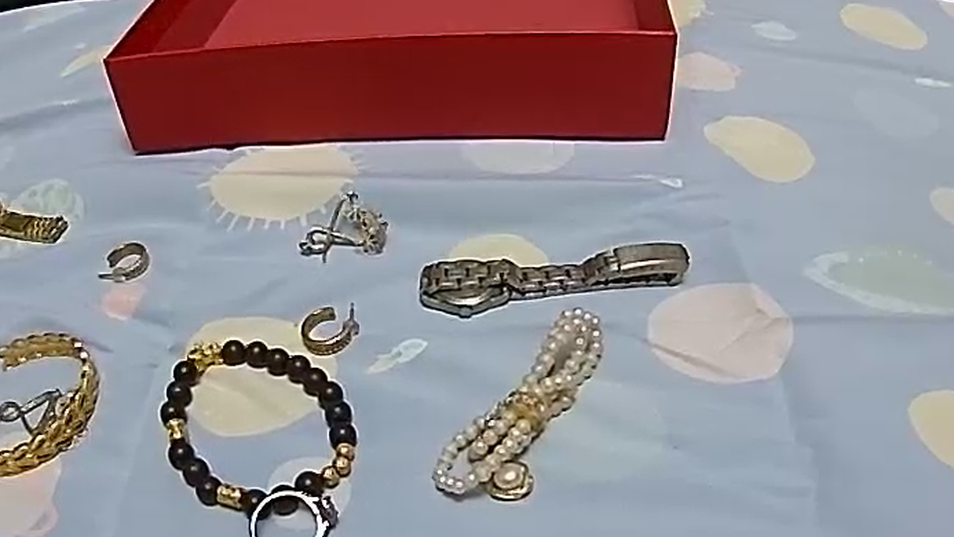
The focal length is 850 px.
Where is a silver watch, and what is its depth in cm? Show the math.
Position in the image: (548, 276)
Edges: (419, 291), (687, 268)
Apparent size = √((687 − 419)² + (291 − 268)²) = 269 px
Physical size ≈ 9.0 cm
Distance = focal length × physical size ÷ apparent size = 850 × 9.0 ÷ 269 = 28.4 cm
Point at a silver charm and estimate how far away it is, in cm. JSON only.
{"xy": [347, 232], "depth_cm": 30.4}
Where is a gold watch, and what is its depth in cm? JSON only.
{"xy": [4, 220], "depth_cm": 33.2}
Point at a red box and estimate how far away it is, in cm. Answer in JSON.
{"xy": [399, 79], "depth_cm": 32.2}
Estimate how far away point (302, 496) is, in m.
0.23
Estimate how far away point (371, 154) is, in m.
0.34
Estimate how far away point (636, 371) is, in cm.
25.2
